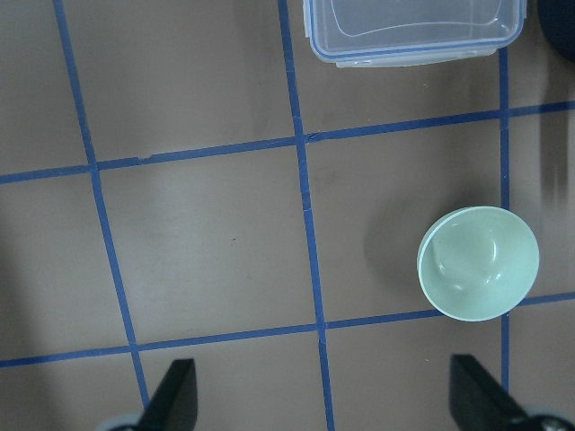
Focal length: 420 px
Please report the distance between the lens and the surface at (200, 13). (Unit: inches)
17.9 inches

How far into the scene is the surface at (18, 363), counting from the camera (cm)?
54.5 centimetres

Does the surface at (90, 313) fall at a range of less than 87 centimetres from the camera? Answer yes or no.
yes

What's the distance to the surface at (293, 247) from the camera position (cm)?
51.5 centimetres

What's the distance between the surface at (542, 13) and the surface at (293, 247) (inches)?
15.1 inches

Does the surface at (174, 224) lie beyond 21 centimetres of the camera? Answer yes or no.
yes

